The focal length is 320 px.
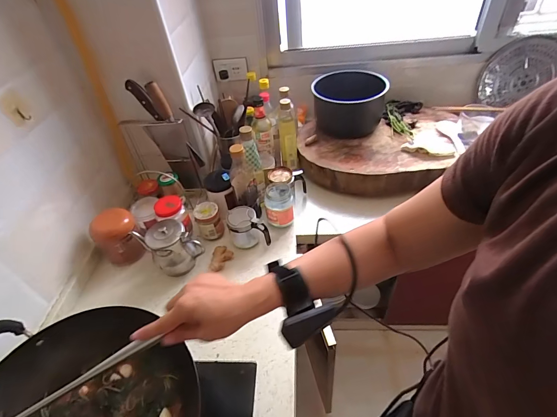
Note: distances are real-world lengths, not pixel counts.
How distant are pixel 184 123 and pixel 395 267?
2.264 ft

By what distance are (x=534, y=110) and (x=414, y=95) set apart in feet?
3.330

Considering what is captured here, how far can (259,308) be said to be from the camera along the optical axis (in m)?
0.381

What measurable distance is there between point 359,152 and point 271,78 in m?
0.439

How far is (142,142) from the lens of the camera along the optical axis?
0.936m

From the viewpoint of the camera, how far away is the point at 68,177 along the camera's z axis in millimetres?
827

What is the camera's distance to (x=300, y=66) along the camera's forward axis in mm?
1127

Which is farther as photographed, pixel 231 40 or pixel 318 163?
pixel 231 40

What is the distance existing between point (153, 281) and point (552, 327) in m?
0.784

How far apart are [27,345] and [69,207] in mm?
411

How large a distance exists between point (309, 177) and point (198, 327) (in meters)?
0.655

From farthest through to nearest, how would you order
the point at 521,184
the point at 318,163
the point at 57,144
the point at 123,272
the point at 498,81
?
the point at 498,81, the point at 318,163, the point at 123,272, the point at 57,144, the point at 521,184

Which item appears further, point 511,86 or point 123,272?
point 511,86

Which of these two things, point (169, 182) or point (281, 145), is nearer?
point (169, 182)

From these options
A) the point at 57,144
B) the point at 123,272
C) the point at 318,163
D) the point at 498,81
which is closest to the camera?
the point at 57,144

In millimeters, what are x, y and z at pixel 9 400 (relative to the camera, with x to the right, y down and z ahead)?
(-435, 312, 515)

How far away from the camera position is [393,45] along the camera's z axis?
1.066 metres

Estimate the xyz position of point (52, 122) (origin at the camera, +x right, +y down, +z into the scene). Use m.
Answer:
(-0.522, -0.200, 0.736)

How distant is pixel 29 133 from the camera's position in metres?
0.715

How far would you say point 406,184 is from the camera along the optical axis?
894 mm

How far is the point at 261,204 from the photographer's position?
0.963 metres

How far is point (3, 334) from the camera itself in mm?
545

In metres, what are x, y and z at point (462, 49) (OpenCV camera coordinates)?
(0.606, -0.524, 1.046)
